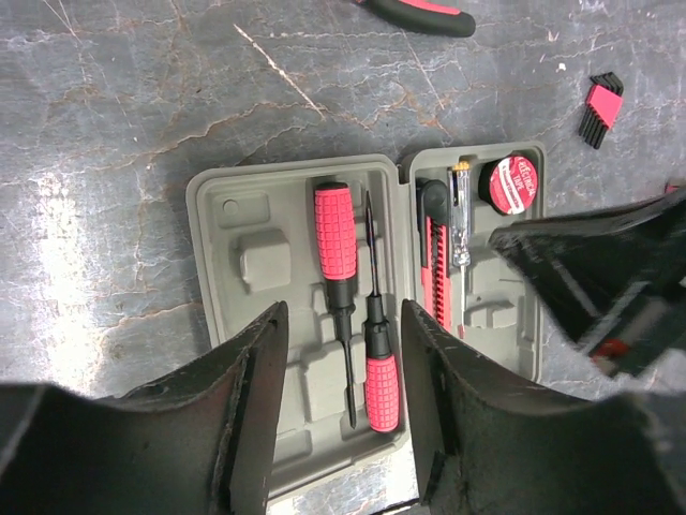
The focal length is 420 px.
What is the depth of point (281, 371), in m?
0.13
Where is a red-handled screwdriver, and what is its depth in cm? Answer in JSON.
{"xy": [337, 241], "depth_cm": 24.3}
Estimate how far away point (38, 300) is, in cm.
20.4
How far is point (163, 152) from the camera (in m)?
0.22
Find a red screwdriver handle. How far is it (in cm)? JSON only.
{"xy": [382, 394], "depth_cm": 27.7}
